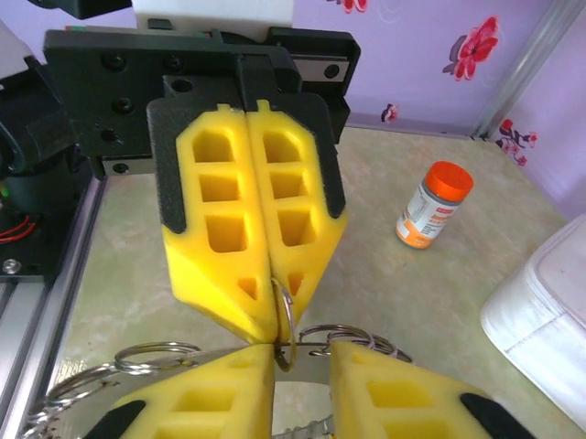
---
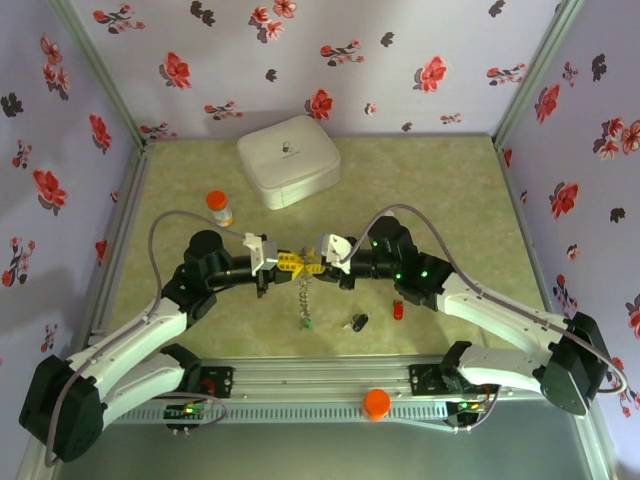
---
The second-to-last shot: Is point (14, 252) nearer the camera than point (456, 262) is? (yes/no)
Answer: Yes
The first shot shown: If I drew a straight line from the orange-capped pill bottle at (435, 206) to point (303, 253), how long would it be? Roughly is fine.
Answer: 36 centimeters
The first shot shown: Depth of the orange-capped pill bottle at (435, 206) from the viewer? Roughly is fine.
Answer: 41 centimeters
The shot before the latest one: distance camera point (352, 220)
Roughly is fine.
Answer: 48 centimeters
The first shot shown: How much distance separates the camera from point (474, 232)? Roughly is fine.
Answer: 52 centimeters
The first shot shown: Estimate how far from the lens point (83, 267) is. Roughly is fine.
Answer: 35 centimeters
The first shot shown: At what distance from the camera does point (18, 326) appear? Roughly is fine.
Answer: 30 centimeters
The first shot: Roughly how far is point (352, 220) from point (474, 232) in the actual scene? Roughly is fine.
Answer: 19 centimeters
